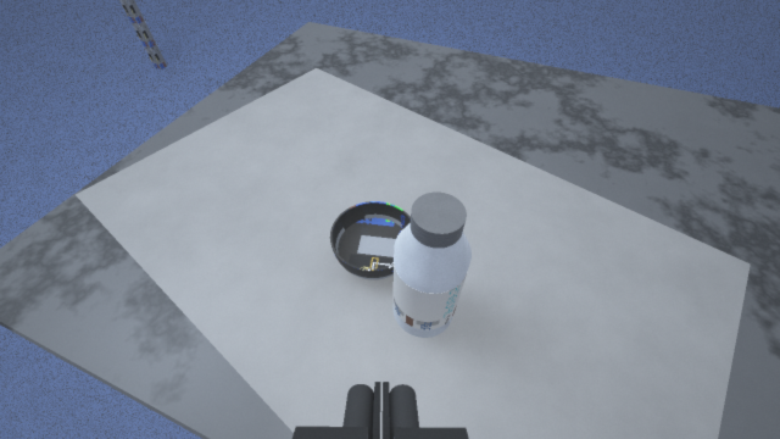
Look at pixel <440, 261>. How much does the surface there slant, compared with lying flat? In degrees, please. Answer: 65
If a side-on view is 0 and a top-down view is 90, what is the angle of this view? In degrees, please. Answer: 50
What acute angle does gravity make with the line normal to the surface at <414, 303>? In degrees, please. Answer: 90
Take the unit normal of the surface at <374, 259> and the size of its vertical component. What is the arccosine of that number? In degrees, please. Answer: 0
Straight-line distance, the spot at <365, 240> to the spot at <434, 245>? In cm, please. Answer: 13
